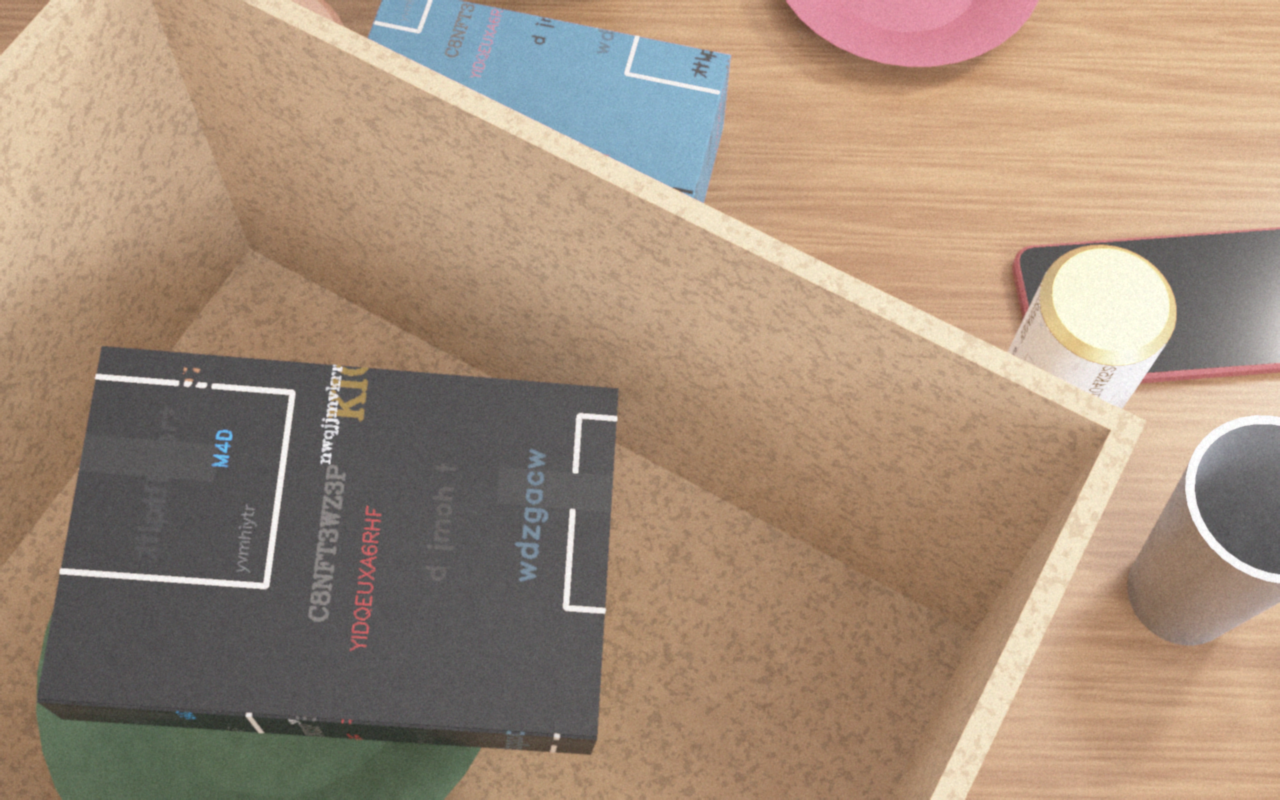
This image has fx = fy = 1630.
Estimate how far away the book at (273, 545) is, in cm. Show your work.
Actual span ≈ 18.4 cm
Edge pixels: (67, 531), (607, 568)
Span in the image = √((607 - 67)² + (568 - 531)²) = 541 px
Depth = focal length · actual span / span in the image = 1630 · 18.4 / 541 = 55.4 cm
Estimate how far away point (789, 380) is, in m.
0.603
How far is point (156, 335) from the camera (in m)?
0.744
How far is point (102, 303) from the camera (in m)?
0.689
